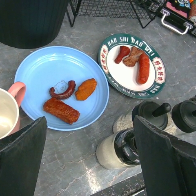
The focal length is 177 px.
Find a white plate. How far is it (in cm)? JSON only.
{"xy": [123, 78], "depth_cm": 45.7}
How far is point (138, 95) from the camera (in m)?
0.434
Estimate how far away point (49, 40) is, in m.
0.430
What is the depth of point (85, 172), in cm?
34.2
